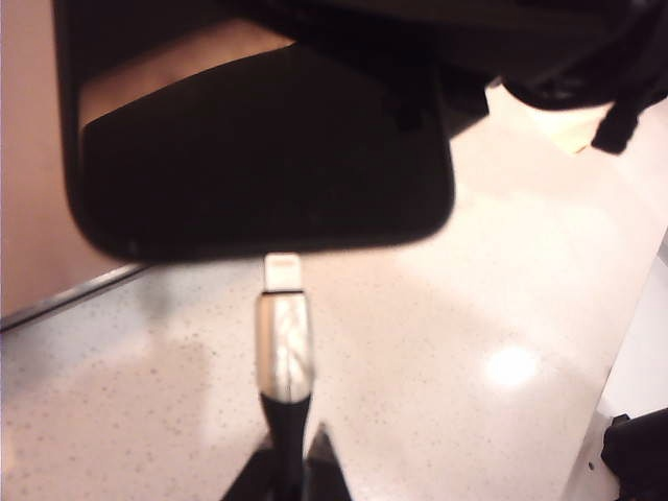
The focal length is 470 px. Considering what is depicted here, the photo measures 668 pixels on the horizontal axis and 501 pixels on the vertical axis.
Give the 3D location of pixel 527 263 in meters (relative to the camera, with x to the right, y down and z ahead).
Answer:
(0.138, 0.009, 0.354)

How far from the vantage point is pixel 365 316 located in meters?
0.240

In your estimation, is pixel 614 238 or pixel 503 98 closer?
pixel 614 238

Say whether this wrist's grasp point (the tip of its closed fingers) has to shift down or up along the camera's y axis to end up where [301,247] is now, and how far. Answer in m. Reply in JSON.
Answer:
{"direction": "up", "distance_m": 0.039}

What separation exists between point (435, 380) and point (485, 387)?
3.6 centimetres

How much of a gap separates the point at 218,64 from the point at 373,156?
0.115 ft

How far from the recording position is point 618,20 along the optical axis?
0.325ft

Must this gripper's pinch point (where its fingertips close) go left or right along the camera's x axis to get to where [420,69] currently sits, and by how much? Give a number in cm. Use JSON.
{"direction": "right", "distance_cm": 2.7}

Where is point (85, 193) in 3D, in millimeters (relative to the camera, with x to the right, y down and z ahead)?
(-43, -10, 79)

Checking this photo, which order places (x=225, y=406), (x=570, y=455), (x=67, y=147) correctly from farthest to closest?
(x=570, y=455)
(x=225, y=406)
(x=67, y=147)

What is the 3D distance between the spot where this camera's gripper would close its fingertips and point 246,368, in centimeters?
10.1

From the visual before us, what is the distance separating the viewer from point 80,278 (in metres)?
0.154

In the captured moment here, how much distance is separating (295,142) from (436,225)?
0.035 meters

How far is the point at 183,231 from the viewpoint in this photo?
83 mm

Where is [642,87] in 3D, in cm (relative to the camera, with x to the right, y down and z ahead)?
(8.6, -4.7, 13.6)

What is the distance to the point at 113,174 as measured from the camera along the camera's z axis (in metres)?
0.081

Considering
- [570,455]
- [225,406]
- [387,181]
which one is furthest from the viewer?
[570,455]

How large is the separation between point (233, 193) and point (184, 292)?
0.119 metres

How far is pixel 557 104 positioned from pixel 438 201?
69 mm

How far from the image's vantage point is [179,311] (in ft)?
0.619

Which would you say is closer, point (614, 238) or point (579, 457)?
point (579, 457)

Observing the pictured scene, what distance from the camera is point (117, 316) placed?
0.175 meters

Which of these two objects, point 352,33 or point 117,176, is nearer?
point 117,176

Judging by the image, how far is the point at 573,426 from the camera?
0.285m

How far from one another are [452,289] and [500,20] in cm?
20.7

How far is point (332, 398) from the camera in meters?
0.205

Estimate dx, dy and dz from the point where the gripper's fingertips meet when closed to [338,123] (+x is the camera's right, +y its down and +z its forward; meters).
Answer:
(0.008, -0.065, 0.004)
